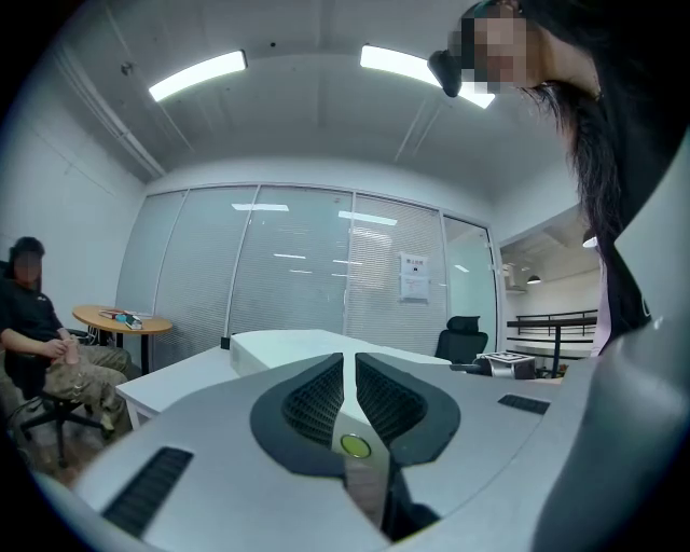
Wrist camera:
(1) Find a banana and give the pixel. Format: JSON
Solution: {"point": null}
(2) Depth reading at the notice, in centimeters? Format: JSON
Solution: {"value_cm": 153}
